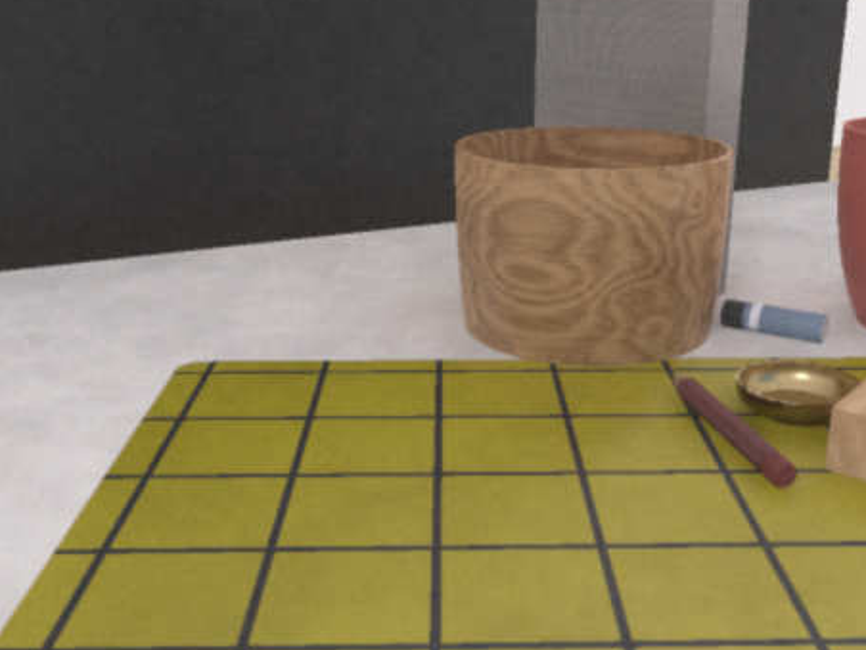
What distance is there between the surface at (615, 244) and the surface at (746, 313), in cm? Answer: About 10.2 cm
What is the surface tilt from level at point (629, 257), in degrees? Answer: About 88 deg
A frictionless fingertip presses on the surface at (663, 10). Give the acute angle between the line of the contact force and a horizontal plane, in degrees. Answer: About 0 deg
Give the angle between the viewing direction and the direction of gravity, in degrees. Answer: About 72 deg
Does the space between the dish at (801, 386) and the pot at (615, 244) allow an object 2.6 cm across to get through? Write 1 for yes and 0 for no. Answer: 1
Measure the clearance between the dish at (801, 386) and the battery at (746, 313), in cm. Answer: About 6.1 cm
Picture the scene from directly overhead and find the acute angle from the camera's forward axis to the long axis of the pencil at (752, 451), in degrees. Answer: About 10 deg
